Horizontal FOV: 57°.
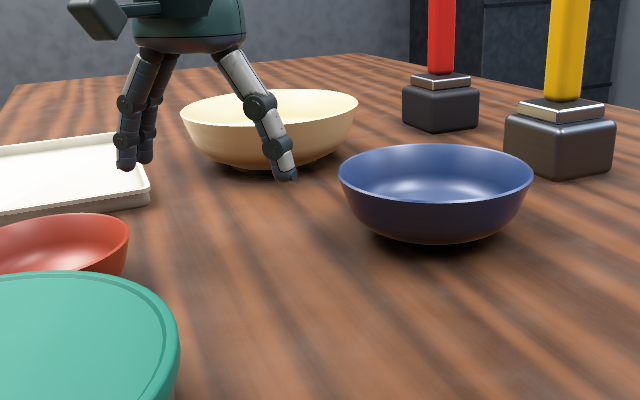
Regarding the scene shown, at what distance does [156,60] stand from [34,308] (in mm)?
178

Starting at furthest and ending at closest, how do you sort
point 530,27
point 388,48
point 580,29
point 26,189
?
1. point 388,48
2. point 530,27
3. point 26,189
4. point 580,29

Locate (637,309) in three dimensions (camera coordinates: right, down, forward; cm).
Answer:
(19.2, 6.6, 35.4)

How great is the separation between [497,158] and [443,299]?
0.556 feet

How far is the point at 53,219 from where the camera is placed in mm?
430

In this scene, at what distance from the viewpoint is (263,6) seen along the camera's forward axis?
10.049ft

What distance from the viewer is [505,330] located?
0.339 meters

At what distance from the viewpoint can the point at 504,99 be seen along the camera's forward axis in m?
0.957

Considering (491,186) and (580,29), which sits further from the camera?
(580,29)

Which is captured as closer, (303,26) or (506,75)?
(506,75)

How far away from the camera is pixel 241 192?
586 millimetres

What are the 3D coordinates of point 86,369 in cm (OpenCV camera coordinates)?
(-9.7, 7.0, 24.2)

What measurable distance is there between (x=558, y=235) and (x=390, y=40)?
3.092 metres

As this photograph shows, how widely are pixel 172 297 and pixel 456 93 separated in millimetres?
493

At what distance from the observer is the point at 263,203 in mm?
554

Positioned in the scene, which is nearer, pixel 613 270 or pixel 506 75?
pixel 613 270

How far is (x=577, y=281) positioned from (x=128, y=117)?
0.325 metres

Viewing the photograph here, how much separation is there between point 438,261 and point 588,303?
0.103m

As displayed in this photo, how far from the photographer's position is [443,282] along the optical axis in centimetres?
39.6

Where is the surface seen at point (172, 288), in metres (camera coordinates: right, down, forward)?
(-0.102, 0.061, 0.405)

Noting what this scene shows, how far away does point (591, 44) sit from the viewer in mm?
3057

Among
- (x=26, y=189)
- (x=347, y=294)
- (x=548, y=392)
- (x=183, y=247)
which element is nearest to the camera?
(x=548, y=392)

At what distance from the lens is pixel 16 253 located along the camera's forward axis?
41.8cm
